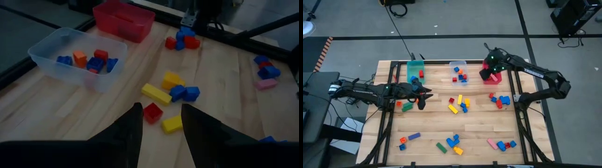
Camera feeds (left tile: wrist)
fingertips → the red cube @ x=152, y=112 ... 20.8 cm.
